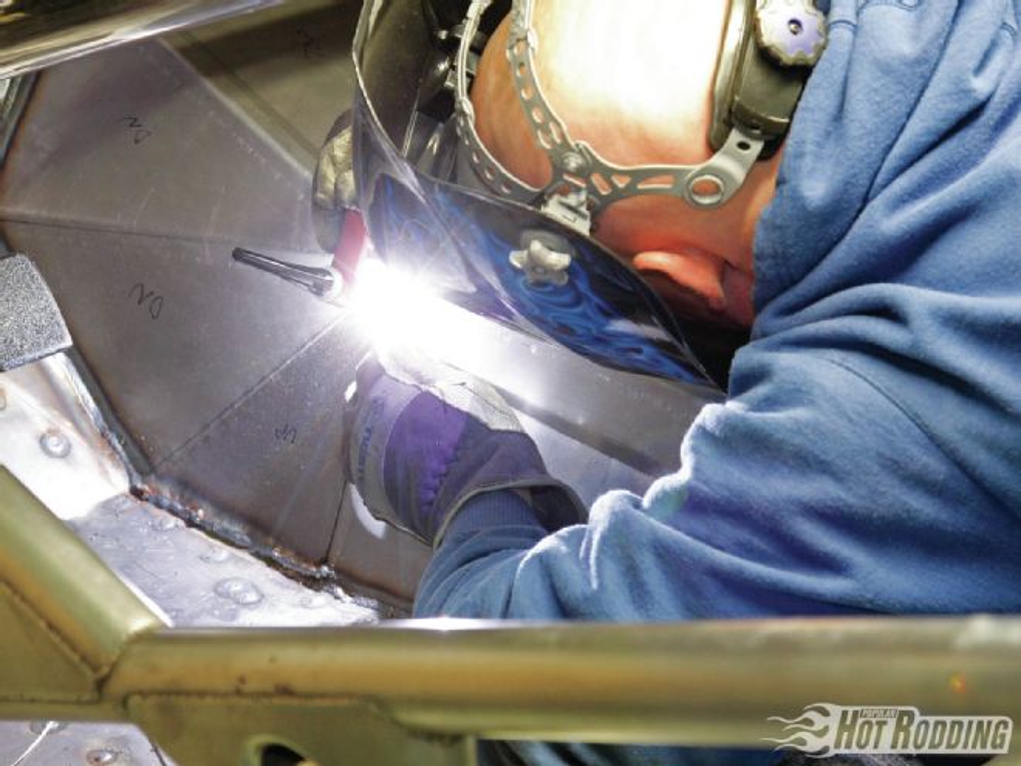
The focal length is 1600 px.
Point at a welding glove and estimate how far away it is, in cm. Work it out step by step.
Position in the image: (440, 447)
Opposite edges: (347, 404), (582, 512)
Apparent size = sqrt((582 - 347)^2 + (512 - 404)^2) = 259 px
Real size ≈ 18.0 cm
Depth = focal length * real size / apparent size = 1600 * 18.0 / 259 = 111.2 cm
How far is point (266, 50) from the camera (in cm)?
125.8
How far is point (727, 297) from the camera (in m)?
0.882
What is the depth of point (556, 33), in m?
0.833
